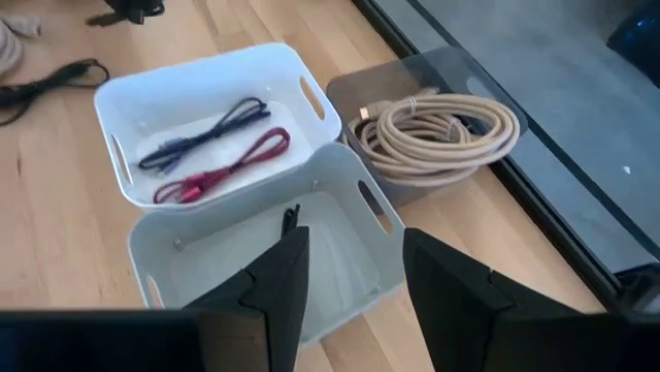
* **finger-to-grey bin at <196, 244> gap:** 0.255 m
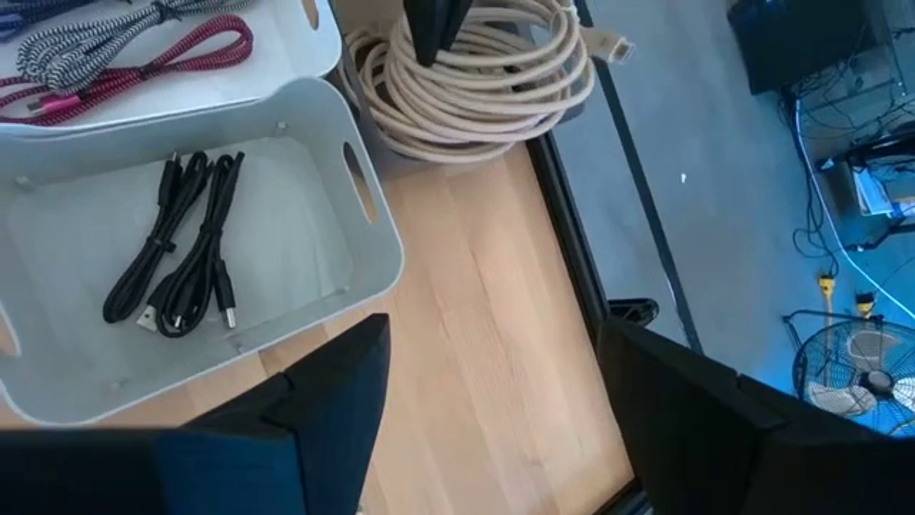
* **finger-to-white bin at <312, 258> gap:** 0.258 m
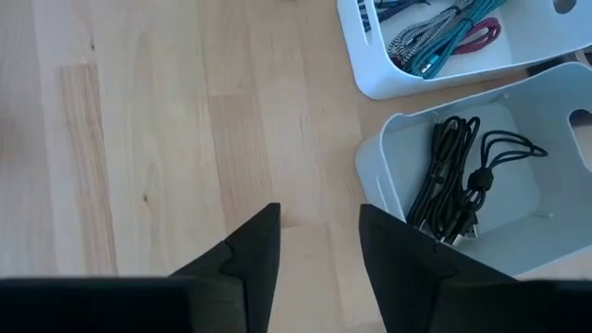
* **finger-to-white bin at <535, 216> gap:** 0.293 m
